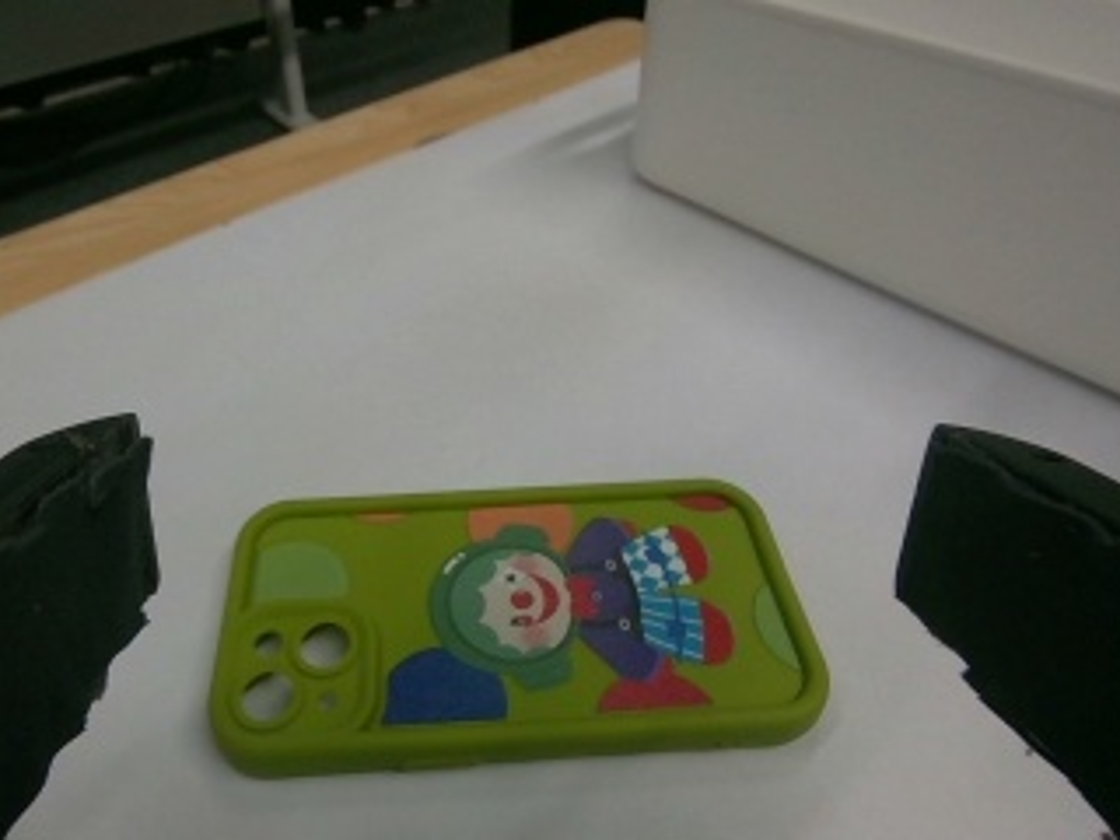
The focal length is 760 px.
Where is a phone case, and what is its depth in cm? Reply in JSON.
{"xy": [488, 624], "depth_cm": 19.4}
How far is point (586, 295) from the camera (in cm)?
30.8
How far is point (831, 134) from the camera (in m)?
0.284
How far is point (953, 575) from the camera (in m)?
0.074
